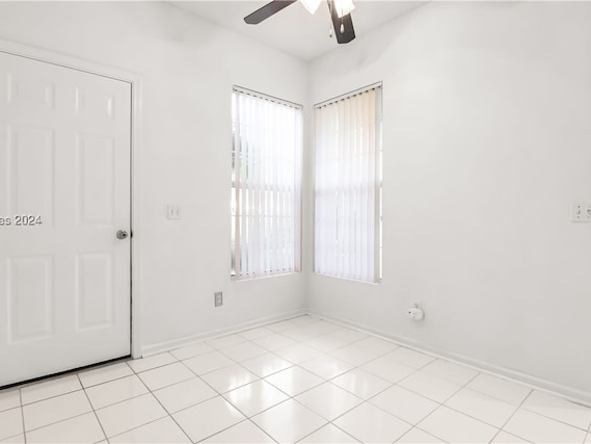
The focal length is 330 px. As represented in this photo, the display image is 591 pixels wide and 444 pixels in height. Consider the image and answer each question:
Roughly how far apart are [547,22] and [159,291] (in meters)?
3.35

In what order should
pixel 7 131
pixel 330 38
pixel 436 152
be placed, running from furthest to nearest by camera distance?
pixel 330 38, pixel 436 152, pixel 7 131

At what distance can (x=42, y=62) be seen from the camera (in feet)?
7.25

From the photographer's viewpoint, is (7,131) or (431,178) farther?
(431,178)

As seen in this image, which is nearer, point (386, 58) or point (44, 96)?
point (44, 96)

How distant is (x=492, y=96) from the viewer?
2.39 m

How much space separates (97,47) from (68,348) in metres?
2.16

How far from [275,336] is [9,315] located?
197 cm

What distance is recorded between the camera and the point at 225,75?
3.10 m

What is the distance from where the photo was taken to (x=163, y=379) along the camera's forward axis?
7.49ft

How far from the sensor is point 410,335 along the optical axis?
2.86 m

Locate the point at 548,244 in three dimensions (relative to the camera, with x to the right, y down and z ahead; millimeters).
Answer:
(1629, 147, 2162)

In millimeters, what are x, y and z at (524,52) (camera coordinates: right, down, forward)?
(1527, -1132, 2247)

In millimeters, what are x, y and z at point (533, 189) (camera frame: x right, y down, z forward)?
(1569, -212, 2218)

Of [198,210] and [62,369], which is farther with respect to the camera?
[198,210]

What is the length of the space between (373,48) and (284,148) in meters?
1.27

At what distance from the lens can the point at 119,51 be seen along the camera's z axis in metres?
2.52

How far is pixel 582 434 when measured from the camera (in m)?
1.74

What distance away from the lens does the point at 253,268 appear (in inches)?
133

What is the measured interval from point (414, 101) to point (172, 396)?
284 centimetres

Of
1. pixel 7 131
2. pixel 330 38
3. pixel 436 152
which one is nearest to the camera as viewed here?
pixel 7 131

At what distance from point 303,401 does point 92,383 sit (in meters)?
1.41

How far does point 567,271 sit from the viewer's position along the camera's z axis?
2.09m
